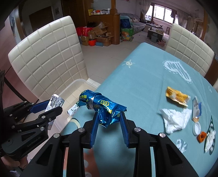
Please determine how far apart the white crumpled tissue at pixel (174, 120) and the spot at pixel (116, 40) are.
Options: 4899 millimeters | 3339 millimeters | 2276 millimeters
2276 millimeters
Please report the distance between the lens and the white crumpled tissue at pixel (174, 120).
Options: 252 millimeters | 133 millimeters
133 millimeters
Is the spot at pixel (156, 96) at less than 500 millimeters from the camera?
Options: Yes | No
Yes
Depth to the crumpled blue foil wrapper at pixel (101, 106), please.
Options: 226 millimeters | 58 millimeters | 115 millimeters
115 millimeters
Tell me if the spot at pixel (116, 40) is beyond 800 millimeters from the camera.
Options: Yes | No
Yes
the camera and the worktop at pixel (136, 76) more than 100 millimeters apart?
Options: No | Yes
Yes
